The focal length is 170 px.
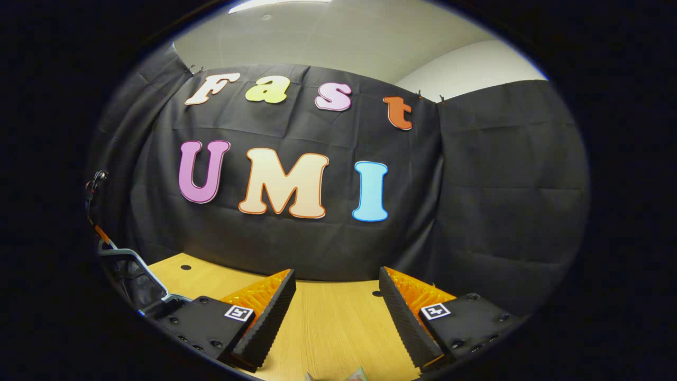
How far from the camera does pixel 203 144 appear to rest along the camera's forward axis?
21.52 inches

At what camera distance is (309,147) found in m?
0.703

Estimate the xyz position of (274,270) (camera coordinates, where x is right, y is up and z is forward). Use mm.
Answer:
(-276, -366, 623)

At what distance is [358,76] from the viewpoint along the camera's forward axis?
31.82 inches

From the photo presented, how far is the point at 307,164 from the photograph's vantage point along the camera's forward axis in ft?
2.279

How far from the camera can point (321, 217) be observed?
68.6 cm

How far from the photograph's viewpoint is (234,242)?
1.925ft

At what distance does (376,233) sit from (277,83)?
1.015 m

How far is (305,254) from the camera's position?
659mm

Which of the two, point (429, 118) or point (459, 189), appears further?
point (429, 118)

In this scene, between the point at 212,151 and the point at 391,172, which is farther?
the point at 391,172

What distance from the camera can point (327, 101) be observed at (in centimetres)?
74.1

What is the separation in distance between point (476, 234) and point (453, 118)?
832 millimetres

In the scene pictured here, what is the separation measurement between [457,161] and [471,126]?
0.942 ft

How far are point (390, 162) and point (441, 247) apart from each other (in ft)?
1.988

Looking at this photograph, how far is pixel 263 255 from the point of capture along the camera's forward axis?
2.020 ft

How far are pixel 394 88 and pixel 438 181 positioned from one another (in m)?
0.751

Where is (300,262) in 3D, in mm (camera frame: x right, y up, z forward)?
(-161, -326, 652)

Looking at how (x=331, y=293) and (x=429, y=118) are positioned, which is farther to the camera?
(x=429, y=118)

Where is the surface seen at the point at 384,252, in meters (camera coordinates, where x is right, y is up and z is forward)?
(0.220, -0.315, 0.749)

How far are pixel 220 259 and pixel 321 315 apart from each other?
509mm

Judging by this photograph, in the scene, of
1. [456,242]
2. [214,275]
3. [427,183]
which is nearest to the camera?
[214,275]

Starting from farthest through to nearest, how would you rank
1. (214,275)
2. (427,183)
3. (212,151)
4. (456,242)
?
1. (427,183)
2. (456,242)
3. (212,151)
4. (214,275)
